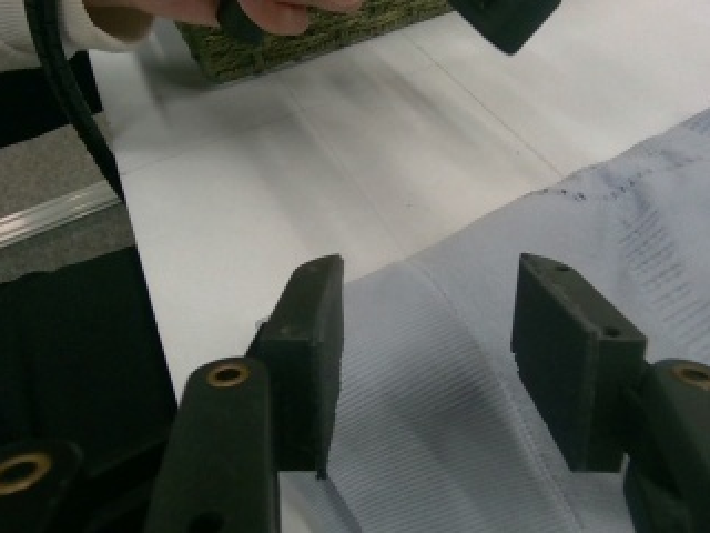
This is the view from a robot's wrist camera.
Which object has the greater depth, the spot at (522, 243) or the spot at (577, 463)? Answer: spot at (522, 243)
I want to know how far the spot at (538, 489) is from the camera. Give it in mm. Answer: 133
Tell me how far into the scene the spot at (16, 238) sits, measured from the camera. Give it in mm. Answer: 1187
What's the distance to the spot at (61, 149) from the camera position? Give it in mm. Answer: 1377
How far is the spot at (262, 216) from where the picture was taken? Give it in mm. Answer: 240
depth of the spot at (274, 74)
Give it in mm. Answer: 311
